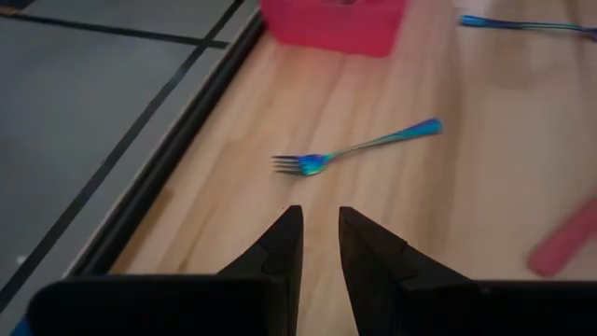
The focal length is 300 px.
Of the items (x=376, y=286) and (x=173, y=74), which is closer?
(x=376, y=286)

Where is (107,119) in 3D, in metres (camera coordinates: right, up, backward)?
(-1.059, 0.280, -1.645)

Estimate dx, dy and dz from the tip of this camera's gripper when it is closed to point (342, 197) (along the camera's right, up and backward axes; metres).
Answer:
(0.029, -0.006, -0.173)

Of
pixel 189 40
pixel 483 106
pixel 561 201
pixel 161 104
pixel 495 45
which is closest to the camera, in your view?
pixel 561 201

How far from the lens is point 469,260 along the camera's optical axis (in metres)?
0.240

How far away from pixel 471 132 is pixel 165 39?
85.42 inches

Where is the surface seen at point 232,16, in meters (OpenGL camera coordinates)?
(-0.462, 1.055, -2.049)

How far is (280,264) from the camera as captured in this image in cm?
6.3

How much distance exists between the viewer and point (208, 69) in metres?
1.769

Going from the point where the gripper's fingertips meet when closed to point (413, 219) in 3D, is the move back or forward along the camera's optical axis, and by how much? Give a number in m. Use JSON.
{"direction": "forward", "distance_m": 0.154}

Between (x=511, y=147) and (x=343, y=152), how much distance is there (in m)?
0.162

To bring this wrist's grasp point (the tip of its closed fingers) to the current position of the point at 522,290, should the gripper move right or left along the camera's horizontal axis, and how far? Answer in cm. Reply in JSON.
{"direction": "right", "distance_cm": 1.6}

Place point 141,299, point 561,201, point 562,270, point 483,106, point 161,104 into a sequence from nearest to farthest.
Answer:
point 141,299
point 562,270
point 561,201
point 483,106
point 161,104

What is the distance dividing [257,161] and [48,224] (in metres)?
1.500

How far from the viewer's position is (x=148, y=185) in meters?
0.300

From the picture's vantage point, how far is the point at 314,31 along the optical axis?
1.246ft

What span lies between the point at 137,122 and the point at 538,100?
5.632 ft

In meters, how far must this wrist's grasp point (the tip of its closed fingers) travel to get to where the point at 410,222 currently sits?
0.177

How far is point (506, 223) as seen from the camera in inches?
9.92

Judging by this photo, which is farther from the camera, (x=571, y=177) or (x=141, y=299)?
(x=571, y=177)

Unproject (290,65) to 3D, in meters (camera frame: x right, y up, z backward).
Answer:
(-0.013, 0.137, -0.393)

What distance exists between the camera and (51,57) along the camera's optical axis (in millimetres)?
2042

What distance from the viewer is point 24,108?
1786mm

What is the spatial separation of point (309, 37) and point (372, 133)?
16.6 centimetres

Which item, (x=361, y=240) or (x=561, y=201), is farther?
(x=561, y=201)

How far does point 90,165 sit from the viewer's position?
148.0 centimetres

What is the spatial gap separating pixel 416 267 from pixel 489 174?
26.2 centimetres
